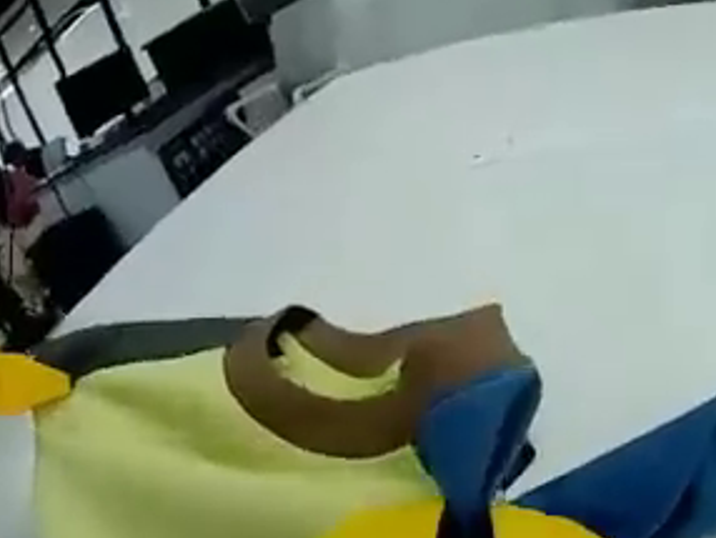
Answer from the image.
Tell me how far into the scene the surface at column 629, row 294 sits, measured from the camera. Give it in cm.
25.9
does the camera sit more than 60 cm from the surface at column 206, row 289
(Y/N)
N
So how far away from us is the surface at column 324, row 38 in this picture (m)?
2.103
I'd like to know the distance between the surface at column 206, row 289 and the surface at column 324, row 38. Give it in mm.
1902
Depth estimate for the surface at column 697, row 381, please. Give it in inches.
7.7
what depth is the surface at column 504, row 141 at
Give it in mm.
491
